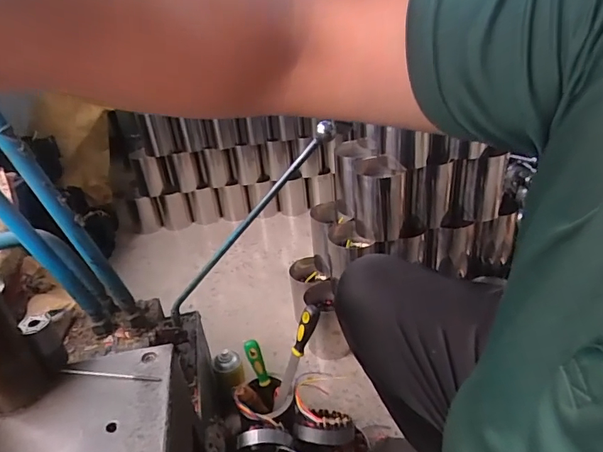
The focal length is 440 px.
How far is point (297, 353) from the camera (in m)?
0.854
